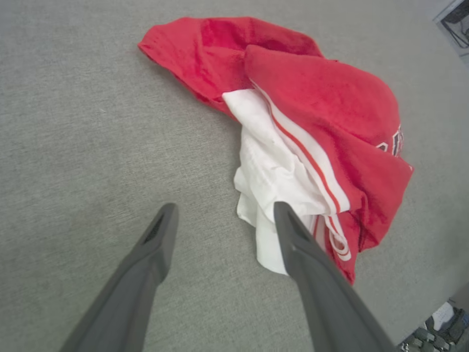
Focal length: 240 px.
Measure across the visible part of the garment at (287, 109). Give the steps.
Actual size ≈ 24.2 cm
Edge pixels: (236, 18), (365, 248)
Size in pixels = √((365 − 236)² + (248 − 18)²) = 264 px
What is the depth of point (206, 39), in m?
0.223
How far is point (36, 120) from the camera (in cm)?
18.1
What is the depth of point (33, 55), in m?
0.201
